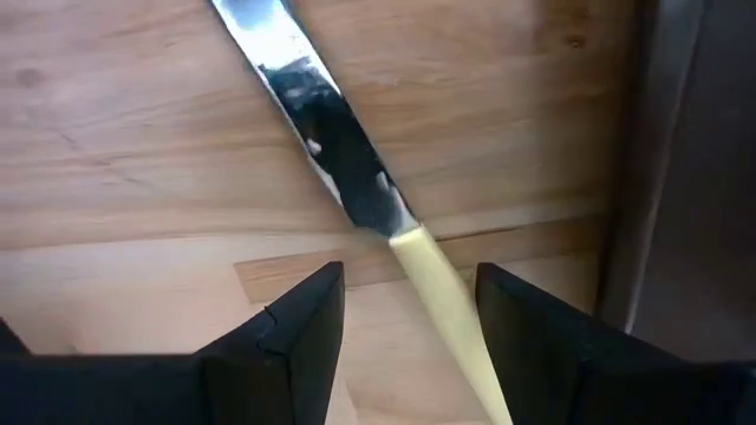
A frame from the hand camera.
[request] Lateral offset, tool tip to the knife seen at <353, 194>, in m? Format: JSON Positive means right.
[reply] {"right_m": -0.017}
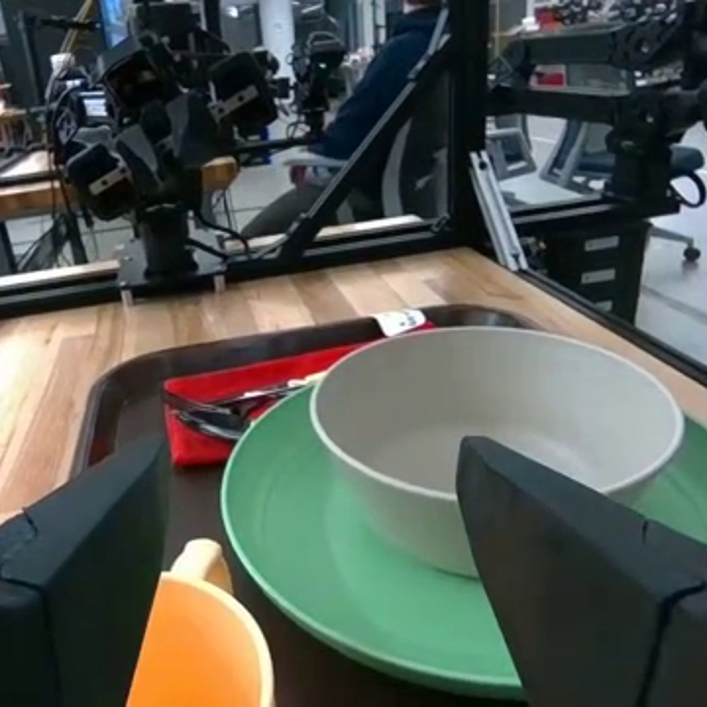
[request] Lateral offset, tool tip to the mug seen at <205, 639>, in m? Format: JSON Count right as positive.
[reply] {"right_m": -0.030}
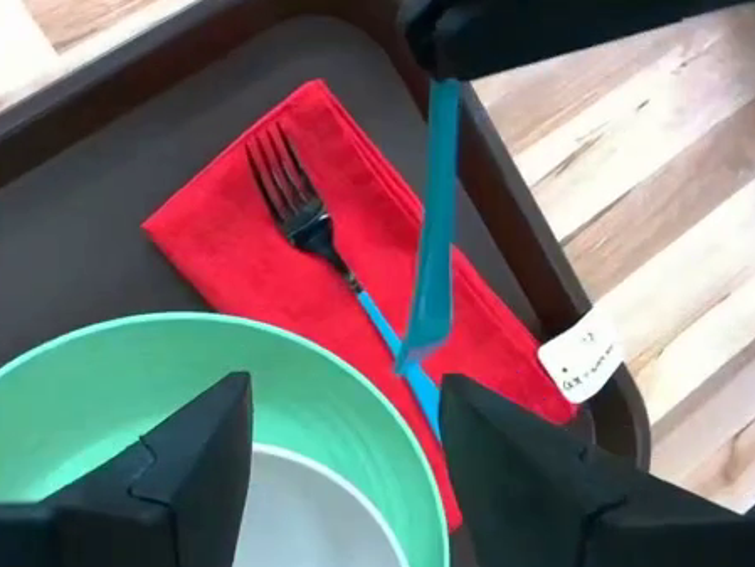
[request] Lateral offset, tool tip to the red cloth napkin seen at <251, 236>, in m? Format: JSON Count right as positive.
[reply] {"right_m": -0.037}
